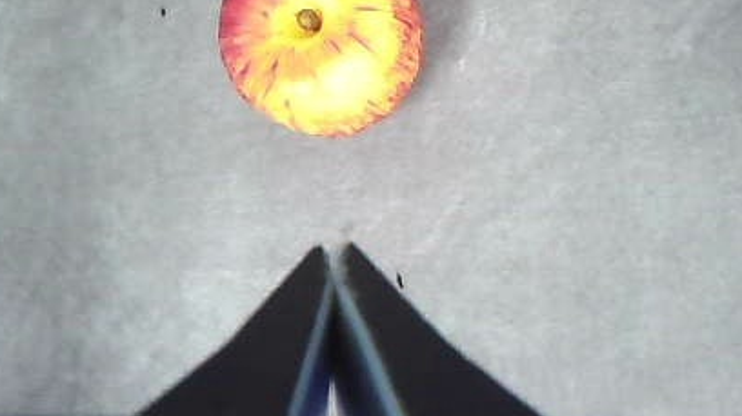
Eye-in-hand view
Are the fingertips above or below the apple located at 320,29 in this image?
In the image, the fingertips are below the apple located at 320,29.
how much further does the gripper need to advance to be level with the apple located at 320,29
Something like 15.6 cm.
